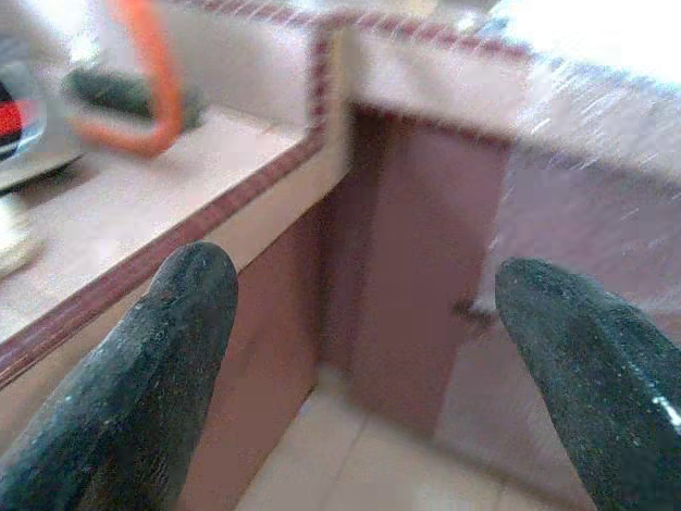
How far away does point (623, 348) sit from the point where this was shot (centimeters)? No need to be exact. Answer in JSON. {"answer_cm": 6}
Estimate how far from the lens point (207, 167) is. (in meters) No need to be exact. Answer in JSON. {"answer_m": 0.36}
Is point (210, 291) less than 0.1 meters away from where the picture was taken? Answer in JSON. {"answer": true}
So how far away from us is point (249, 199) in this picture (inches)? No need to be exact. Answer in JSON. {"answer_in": 15}
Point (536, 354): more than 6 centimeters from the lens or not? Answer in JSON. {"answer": true}
